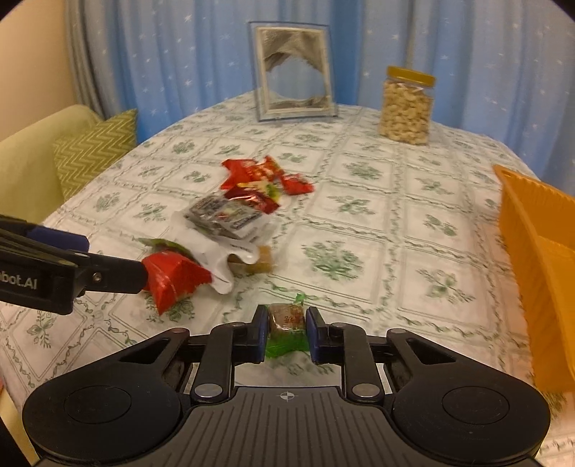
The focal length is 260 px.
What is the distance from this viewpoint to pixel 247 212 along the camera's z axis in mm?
239

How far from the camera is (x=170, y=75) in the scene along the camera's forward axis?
854 millimetres

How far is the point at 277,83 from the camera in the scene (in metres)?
0.45

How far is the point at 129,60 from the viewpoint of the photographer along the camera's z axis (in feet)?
2.59

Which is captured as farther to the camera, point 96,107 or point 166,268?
point 96,107

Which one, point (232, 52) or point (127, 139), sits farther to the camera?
point (127, 139)

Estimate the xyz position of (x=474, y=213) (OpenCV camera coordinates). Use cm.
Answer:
(22.9, -4.3, 26.9)

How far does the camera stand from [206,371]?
0.06m

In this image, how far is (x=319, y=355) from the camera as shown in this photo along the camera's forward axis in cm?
9.1

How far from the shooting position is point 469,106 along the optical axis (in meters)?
0.56

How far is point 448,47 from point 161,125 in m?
1.14

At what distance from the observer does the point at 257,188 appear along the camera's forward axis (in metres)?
0.28

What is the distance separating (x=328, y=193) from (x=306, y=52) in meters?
0.36

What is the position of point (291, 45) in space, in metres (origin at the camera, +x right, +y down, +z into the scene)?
(0.011, -0.401, 0.424)

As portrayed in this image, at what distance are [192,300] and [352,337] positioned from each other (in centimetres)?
14.0

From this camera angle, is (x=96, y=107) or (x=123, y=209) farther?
(x=96, y=107)

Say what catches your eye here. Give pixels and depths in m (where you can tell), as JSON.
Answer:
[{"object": "red packs", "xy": [252, 172], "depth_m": 0.300}, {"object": "green-wrapped candy", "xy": [286, 326], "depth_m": 0.126}, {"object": "orange bin", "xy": [539, 273]}, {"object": "clear bag", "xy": [226, 216]}]

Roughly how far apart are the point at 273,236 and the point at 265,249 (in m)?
0.03
